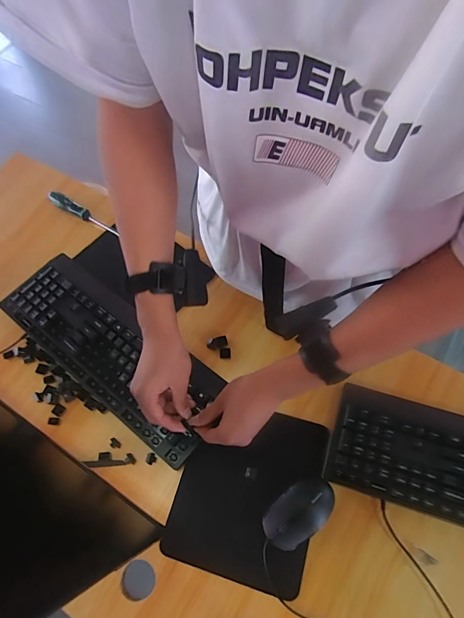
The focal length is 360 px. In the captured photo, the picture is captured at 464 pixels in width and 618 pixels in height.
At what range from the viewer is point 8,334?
0.628 m

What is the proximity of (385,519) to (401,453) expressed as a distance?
9.2 cm

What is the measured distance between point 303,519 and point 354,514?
0.079m

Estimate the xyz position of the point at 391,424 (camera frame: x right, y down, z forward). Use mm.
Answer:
(233, 173, 526)

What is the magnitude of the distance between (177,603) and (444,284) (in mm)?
498

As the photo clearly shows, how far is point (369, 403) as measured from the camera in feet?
1.790

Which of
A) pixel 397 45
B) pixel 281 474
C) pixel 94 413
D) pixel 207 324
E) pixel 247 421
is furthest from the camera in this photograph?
pixel 207 324

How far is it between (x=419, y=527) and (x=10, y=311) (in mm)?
720

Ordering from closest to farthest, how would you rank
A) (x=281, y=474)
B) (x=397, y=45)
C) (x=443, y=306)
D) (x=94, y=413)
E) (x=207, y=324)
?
(x=397, y=45)
(x=443, y=306)
(x=281, y=474)
(x=94, y=413)
(x=207, y=324)

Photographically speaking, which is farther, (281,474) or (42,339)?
(42,339)

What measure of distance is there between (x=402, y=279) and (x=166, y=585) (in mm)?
482

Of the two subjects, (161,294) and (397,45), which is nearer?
(397,45)

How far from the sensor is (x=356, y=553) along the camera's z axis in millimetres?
462

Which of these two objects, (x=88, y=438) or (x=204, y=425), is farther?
(x=88, y=438)

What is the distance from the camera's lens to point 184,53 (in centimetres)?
28.6

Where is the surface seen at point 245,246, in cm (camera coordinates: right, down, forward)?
(1.7, -8.0, 50.6)

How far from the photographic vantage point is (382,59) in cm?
22.1

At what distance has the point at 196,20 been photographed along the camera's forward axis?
0.234 metres

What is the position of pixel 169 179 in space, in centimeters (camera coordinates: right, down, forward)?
(-7.1, -14.1, 42.5)

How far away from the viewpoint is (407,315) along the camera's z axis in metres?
0.345

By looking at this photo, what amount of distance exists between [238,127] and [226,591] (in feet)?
1.737

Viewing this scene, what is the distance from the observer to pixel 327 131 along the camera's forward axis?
283 millimetres

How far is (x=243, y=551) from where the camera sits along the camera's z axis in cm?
46.4
